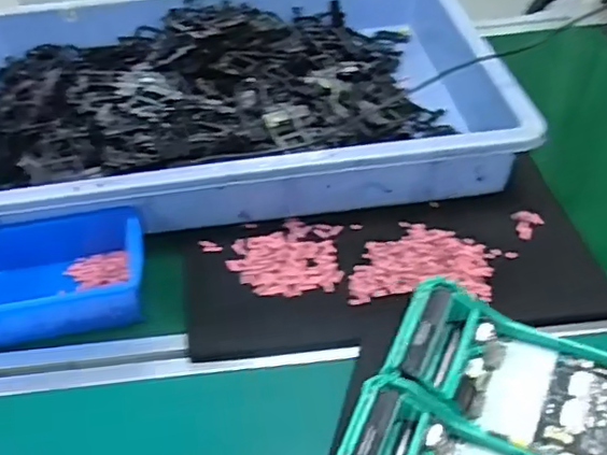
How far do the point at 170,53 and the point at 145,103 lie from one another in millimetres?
100

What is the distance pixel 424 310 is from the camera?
0.396 m

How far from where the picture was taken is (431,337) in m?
0.392

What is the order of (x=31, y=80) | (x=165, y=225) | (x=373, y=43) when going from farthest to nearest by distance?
(x=373, y=43), (x=31, y=80), (x=165, y=225)

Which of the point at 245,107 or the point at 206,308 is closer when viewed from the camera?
the point at 206,308

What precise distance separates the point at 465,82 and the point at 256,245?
0.998 feet

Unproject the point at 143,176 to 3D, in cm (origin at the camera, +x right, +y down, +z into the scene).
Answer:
(-13.4, -4.2, 51.7)

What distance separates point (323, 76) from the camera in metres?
0.654

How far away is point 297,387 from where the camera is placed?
0.752 meters

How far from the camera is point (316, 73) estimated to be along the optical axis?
0.657 meters

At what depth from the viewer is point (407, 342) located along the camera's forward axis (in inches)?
15.36

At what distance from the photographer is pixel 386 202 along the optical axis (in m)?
0.581

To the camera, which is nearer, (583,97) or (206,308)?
(206,308)

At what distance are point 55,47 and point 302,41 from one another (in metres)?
0.297

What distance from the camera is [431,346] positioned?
15.39 inches

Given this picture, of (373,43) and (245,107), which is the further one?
(373,43)

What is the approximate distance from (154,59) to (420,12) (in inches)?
13.41

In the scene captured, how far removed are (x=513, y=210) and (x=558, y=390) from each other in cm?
21.2

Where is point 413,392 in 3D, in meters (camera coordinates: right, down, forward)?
(0.064, 0.098, 0.382)

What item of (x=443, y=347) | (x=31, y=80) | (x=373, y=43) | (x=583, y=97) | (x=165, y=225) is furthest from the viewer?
(x=583, y=97)

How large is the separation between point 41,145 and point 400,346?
1.246 ft

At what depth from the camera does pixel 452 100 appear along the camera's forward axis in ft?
2.271

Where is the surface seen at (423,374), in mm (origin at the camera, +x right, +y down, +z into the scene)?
(70, 88, 384)
